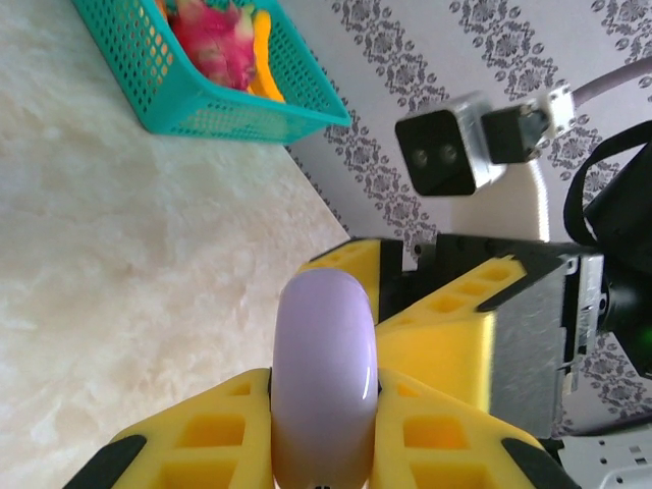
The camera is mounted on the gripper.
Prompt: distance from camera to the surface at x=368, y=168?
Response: about 697 mm

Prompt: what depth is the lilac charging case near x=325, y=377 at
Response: about 70 mm

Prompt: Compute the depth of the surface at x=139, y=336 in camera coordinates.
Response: about 295 mm

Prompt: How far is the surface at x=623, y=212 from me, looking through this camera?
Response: about 194 mm

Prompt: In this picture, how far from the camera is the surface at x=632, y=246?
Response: about 193 mm

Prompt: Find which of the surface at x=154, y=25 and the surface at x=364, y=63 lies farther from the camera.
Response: the surface at x=364, y=63

